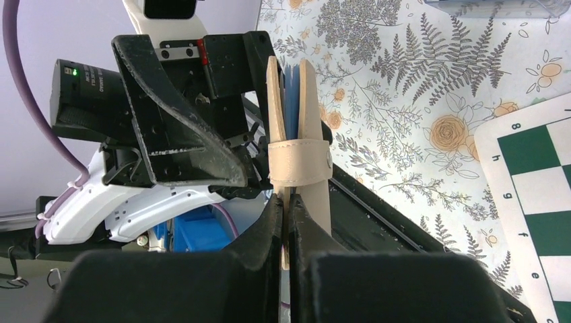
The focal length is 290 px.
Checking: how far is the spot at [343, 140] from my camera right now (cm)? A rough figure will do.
44 cm
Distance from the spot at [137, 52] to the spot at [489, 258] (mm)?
358 mm
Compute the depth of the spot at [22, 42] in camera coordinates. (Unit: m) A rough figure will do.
0.50 m
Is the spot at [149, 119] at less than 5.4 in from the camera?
no
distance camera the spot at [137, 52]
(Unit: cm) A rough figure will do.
18 cm
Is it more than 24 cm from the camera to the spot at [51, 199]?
yes
